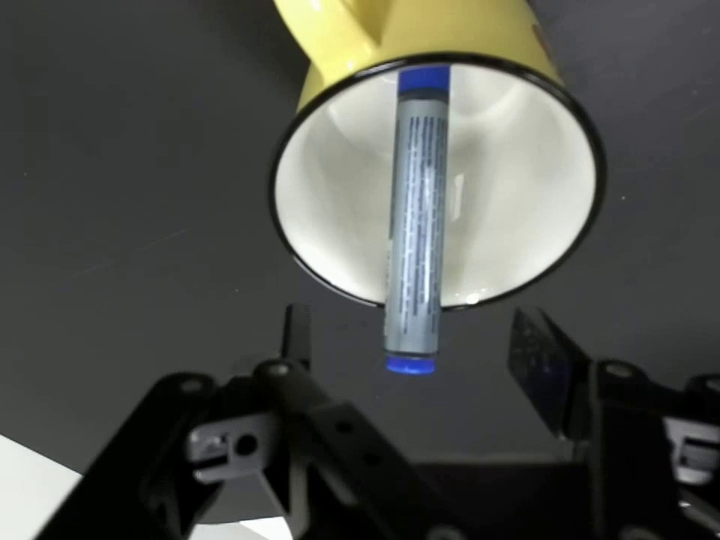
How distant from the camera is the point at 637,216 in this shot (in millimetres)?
275

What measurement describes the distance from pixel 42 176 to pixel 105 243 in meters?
0.05

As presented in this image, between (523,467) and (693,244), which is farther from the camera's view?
(693,244)

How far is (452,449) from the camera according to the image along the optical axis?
1.556 ft

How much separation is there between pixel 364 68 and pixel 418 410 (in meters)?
0.33

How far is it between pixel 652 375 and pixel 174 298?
31.3cm

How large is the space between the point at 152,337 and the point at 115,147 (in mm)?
161

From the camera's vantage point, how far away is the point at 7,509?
0.72 m

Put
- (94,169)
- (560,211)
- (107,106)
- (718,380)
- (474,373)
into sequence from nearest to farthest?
1. (718,380)
2. (560,211)
3. (107,106)
4. (94,169)
5. (474,373)

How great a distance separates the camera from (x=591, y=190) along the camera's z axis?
15.7cm

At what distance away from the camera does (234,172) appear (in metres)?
0.27

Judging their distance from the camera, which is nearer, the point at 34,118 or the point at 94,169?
the point at 34,118

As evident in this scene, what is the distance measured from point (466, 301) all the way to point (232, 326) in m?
0.21

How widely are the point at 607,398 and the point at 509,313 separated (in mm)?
228

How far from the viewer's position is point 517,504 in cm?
8.8

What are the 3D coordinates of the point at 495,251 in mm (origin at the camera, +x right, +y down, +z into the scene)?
(43, -6, 179)

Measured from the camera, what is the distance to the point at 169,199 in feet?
0.92

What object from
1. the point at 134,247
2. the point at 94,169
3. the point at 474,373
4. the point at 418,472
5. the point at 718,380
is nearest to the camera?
the point at 418,472

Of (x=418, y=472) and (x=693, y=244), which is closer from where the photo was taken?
(x=418, y=472)

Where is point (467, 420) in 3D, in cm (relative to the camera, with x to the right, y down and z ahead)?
(8.3, 11.7, 43.4)

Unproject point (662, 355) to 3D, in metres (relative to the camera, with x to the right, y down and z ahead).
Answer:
(0.186, 0.053, 0.357)

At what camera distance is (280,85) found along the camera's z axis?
0.23 metres

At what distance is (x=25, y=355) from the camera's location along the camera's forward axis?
40.1 centimetres
